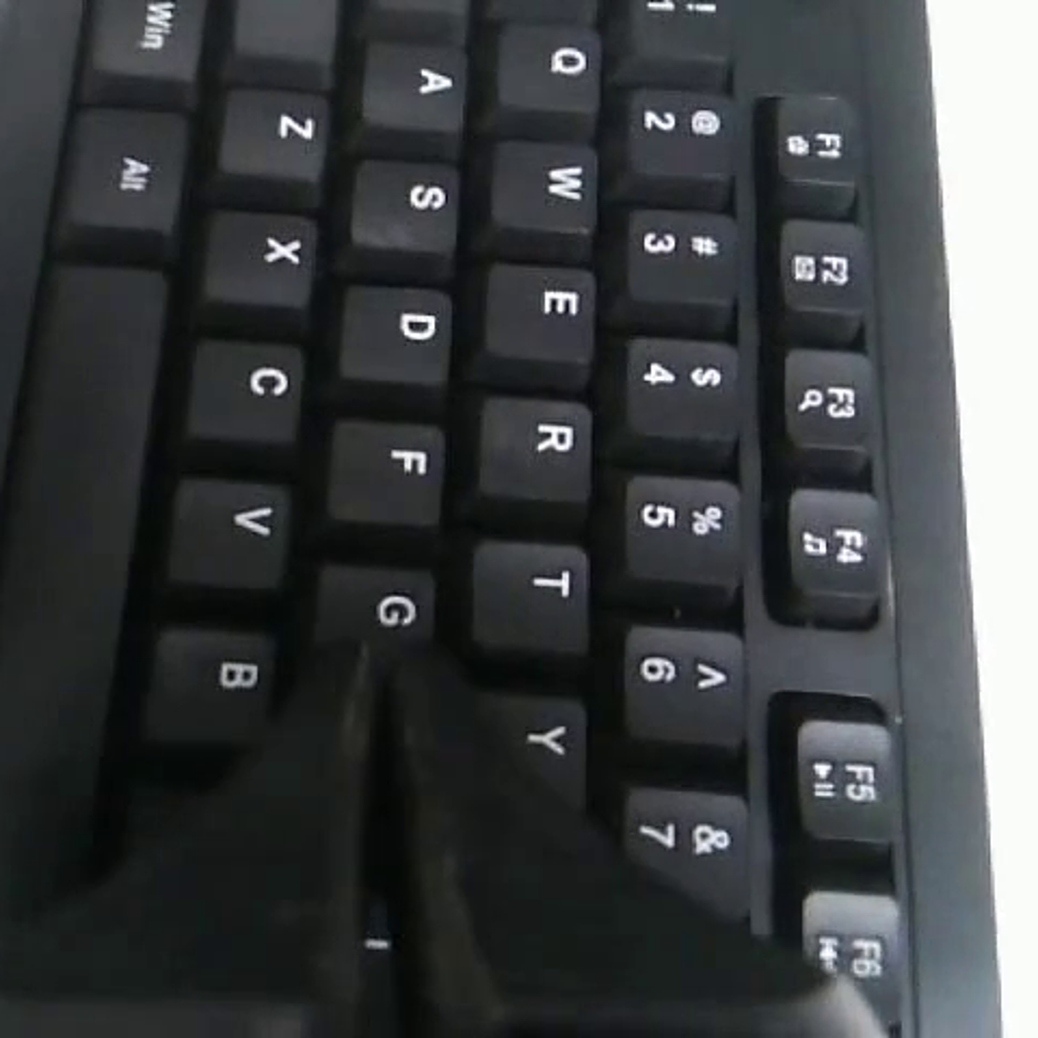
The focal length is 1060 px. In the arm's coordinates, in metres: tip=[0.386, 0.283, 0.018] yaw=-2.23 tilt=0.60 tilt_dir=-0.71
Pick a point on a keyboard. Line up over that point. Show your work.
Keyboard: at (507, 334)
Spot straight below the gripper: (378, 770)
Gap right in the picture ≈ 0.016 m
Gap up in the picture ≈ 0.056 m
Picture right, in the arm's axes = (cos(yaw), sin(yaw)) = (cos(-2.23), sin(-2.23)) = (-0.612, -0.790)
Picture up, in the arm's axes = (-sin(yaw), cos(yaw)) = (0.790, -0.612)
Move = gap right × picture right + gap up × picture up = 0.016 × (-0.612, -0.790) + 0.056 × (0.790, -0.612) = (0.034, -0.047) m
New position = tip + move = (0.386, 0.283) + (0.034, -0.047) = (0.420, 0.236) m
Distance to move = √(0.034² + (-0.047)²) = 0.058 m
Lined up before moving (within 0.02 m)? 0.058 ≥ 0.02, so no
